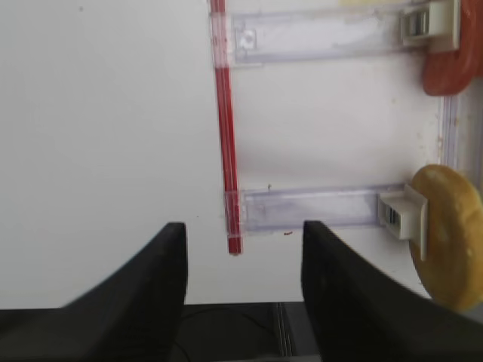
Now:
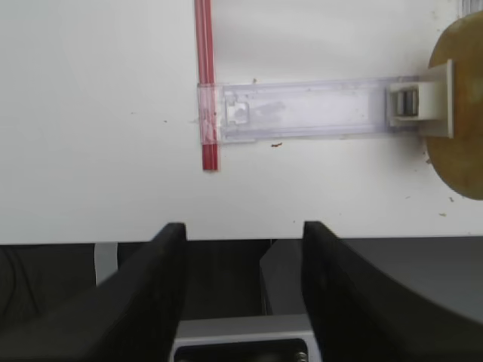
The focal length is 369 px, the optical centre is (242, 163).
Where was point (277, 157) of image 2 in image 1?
[288, 244]
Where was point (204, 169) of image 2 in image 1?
[230, 252]
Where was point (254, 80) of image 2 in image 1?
[269, 185]
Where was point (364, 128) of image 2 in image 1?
[359, 221]
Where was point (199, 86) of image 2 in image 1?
[225, 192]
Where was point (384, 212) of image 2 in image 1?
hidden
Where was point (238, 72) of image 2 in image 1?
[256, 179]
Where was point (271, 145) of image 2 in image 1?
[283, 234]
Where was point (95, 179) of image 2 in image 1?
hidden
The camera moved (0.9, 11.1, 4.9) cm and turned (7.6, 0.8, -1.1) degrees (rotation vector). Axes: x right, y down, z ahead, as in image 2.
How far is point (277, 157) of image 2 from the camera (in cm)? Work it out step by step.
Same point in image 1: (288, 244)
Lens distortion: small
With the camera's turn undone = (288, 244) rotated by (-7.6, -0.8, 1.1) degrees = (282, 298)
Shift in y = 298 - 157 = 141 px
Pixels from centre = 298 - 163 = 135 px
Depth = (focal length × move down - pixels from centre × move ahead) / shift = (369 × 11.1 - 135 × 4.9) / 141 = (4095.9 - 661.5) / 141 = 3434.4 / 141 = 24.4 cm
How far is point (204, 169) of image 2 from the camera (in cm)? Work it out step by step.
Same point in image 1: (230, 252)
Lens distortion: small
With the camera's turn undone = (230, 252) rotated by (-7.6, -0.8, 1.1) degrees = (222, 306)
Shift in y = 306 - 169 = 137 px
Pixels from centre = 306 - 163 = 143 px
Depth = (focal length × move down - pixels from centre × move ahead) / shift = (369 × 11.1 - 143 × 4.9) / 137 = (4095.9 - 700.7) / 137 = 3395.2 / 137 = 24.8 cm
